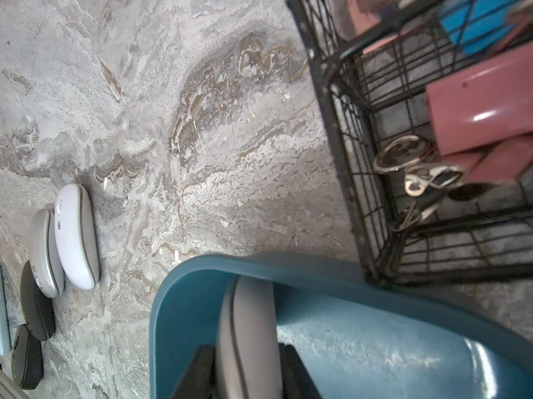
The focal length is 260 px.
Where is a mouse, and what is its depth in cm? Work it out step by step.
Position in the image: (74, 219)
Endpoints: (68, 184), (82, 288)
Size in pixels = sqrt((82 - 68)^2 + (288 - 184)^2) = 105 px
Physical size: about 10.7 cm
Depth = focal length * physical size / size in pixels = 260 * 10.7 / 105 = 26.5 cm
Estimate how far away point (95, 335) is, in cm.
30.5
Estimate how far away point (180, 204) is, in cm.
20.8
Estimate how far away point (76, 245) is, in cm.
26.7
